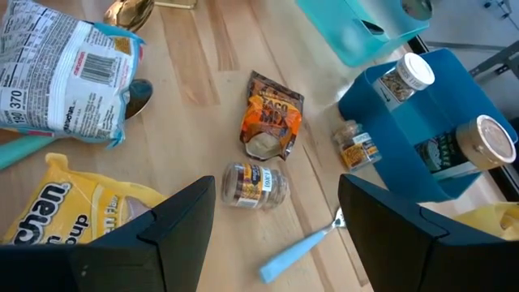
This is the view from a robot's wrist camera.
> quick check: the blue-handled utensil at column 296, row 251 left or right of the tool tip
Right
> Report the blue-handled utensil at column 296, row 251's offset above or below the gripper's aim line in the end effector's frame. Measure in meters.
Down: 0.134 m
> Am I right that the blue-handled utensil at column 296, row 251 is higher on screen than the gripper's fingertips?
No
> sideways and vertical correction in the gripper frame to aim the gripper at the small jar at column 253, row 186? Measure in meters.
Left: 0.015 m, down: 0.063 m
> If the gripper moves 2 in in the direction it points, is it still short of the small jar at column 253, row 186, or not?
Yes
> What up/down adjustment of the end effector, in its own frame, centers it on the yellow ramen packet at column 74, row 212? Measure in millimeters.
Down: 48 mm
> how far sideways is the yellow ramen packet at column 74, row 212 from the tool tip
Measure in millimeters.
Left: 133 mm
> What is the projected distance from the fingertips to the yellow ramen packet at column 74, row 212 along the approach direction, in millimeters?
50 mm
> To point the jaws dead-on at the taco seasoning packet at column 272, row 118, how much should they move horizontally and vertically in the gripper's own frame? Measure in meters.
Right: 0.004 m, down: 0.022 m
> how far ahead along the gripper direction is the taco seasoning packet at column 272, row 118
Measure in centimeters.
19.2 cm
